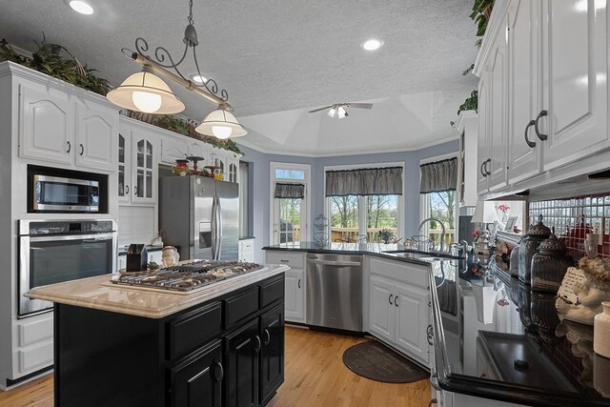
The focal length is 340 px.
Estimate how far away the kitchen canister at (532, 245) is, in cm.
174.6
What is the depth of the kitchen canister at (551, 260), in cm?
150.9
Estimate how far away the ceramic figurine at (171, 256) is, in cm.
212.5
